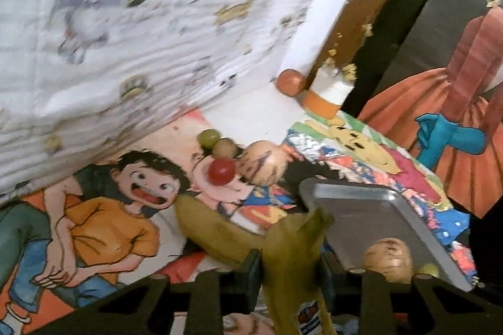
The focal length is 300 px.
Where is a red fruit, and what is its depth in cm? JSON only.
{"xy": [221, 172], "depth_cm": 29.9}
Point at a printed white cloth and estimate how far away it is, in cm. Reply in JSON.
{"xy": [125, 5], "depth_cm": 14.3}
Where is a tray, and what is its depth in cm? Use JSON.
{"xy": [373, 212], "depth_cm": 40.8}
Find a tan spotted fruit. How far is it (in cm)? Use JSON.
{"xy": [388, 258], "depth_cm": 26.5}
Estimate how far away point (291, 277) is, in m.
0.123
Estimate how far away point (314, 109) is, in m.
0.628
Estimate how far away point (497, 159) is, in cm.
83.8
